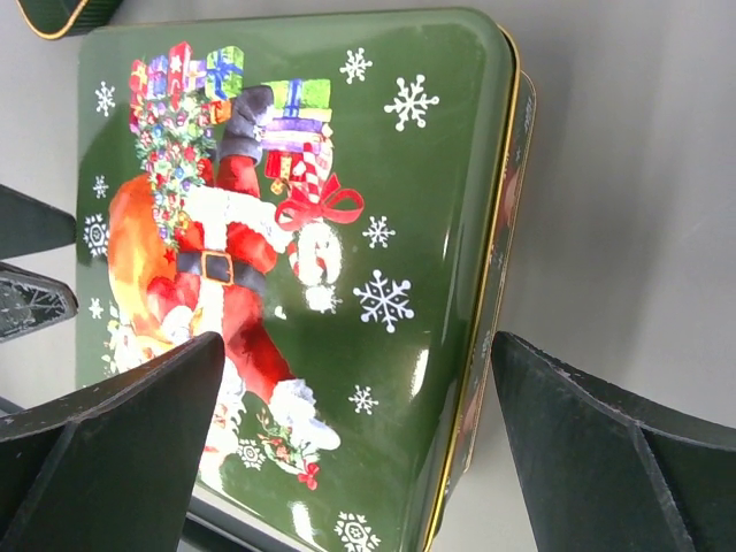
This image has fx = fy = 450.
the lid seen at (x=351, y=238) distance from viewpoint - 0.126 m
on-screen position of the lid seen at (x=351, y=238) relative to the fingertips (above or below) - above
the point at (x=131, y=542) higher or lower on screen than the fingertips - lower
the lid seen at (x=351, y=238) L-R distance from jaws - left 0.001 m
